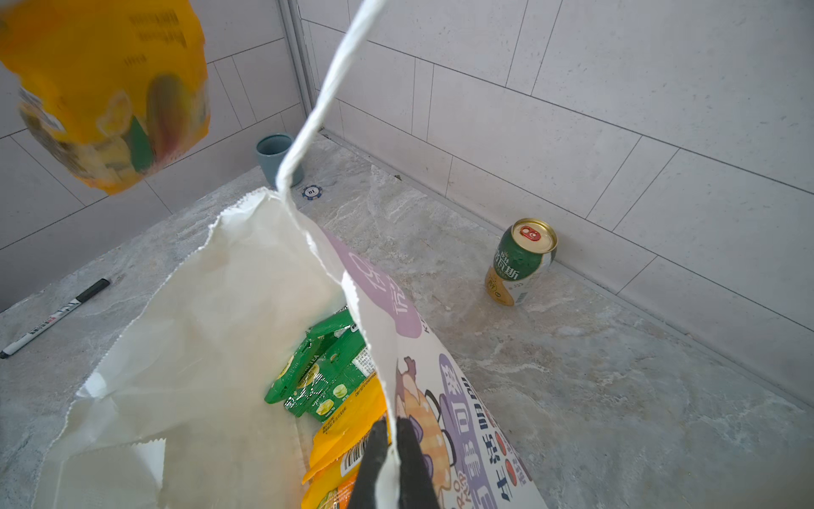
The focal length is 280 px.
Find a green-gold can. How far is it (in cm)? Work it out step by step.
Pixel: (522, 259)
Edge pixels: (490, 297), (546, 223)
Size in the image = √((546 - 490)² + (297 - 223)²) = 93 px
Physical size ≈ 11.9 cm
Distance = focal length · physical size / size in the image = 280 · 11.9 / 93 = 35.8 cm
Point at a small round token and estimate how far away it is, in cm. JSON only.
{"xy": [312, 191], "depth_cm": 57.7}
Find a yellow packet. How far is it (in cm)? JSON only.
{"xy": [347, 423], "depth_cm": 27.8}
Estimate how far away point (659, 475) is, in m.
0.31
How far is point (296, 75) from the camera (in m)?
0.65
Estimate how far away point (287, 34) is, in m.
0.59
